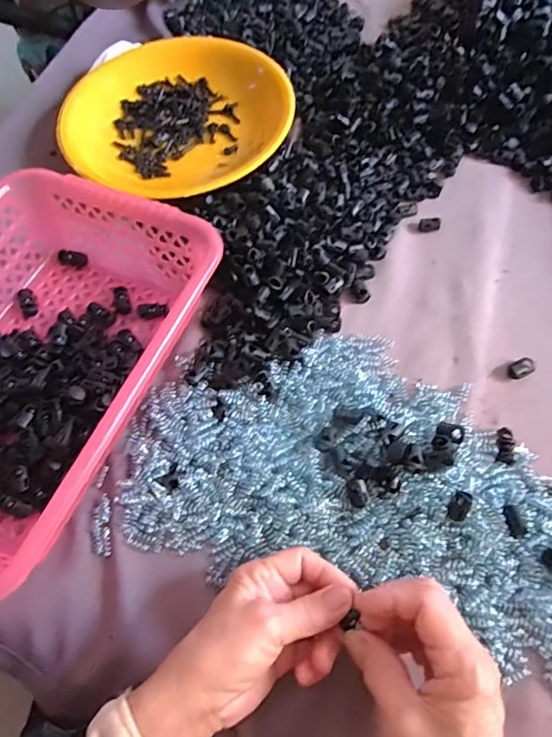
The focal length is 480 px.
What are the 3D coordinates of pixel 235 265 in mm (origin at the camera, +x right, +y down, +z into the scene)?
(-35, -89, 419)

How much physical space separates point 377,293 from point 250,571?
26.0 cm

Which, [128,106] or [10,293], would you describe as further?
[128,106]

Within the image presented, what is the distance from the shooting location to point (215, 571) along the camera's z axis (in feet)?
1.110

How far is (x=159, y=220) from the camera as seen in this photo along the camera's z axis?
1.331 feet

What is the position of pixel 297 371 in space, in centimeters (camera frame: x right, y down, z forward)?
(1.8, 0.2, 39.7)

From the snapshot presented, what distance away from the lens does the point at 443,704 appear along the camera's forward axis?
235mm

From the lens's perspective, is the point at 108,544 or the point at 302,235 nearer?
the point at 108,544

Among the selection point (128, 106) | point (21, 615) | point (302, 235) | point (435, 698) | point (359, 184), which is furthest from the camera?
point (128, 106)

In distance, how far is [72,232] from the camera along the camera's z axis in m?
0.458

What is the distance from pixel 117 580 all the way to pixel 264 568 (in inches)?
4.30

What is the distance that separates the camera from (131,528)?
0.352 meters

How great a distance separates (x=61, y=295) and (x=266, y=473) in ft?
0.866

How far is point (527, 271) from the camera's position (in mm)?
449

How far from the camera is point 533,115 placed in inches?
19.45

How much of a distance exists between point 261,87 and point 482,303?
1.053ft

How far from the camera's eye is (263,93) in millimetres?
508

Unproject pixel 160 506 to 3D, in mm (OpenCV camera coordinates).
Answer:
(-85, 102, 356)

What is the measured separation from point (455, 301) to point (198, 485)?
271 millimetres

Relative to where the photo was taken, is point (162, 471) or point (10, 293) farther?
point (10, 293)

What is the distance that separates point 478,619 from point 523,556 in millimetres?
52

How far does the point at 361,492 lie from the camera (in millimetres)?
342

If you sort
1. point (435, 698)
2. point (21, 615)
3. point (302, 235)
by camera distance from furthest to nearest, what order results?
point (302, 235) → point (21, 615) → point (435, 698)
